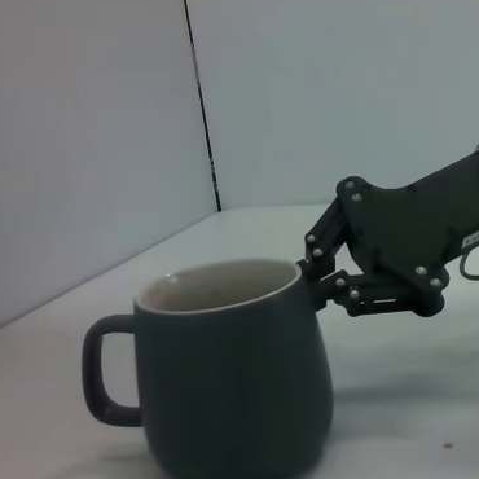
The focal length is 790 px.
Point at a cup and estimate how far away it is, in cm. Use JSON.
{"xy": [233, 413], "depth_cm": 34.7}
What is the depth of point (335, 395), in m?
0.439
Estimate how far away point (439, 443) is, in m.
0.374
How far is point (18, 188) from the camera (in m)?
0.657
